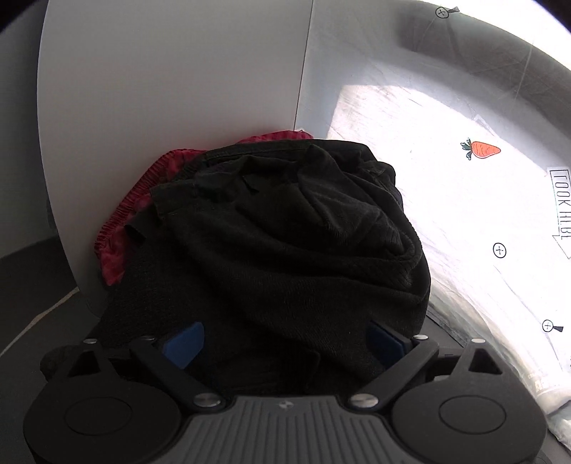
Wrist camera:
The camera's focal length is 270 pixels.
Q1. If I'm looking through this camera, how far away is pixel <179, 293>? [cm] Digits only.
A1. 17.9

Q2. Checking: how far is pixel <174, 397> from pixel <179, 293>? [cm] Digits only.
A2. 12.6

Q3. Which has more distance from the camera: pixel <223, 115> or pixel <144, 205>?
A3. pixel <223, 115>

Q4. distance from pixel <377, 258> to pixel <85, 412>? [cm] Digits only.
A4. 20.2

